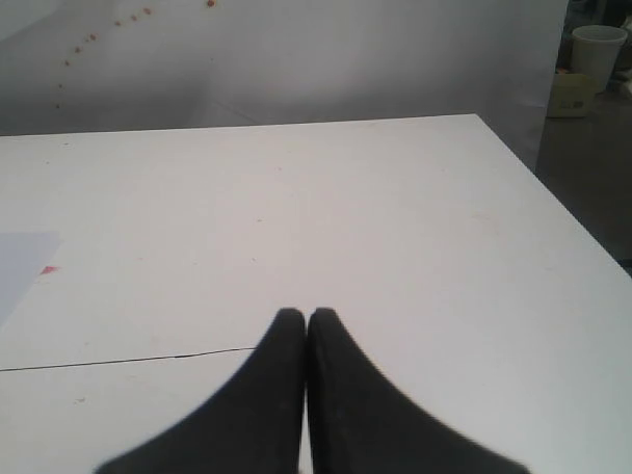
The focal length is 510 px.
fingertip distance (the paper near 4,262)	40.2 centimetres
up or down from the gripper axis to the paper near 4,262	down
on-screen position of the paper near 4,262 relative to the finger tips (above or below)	above
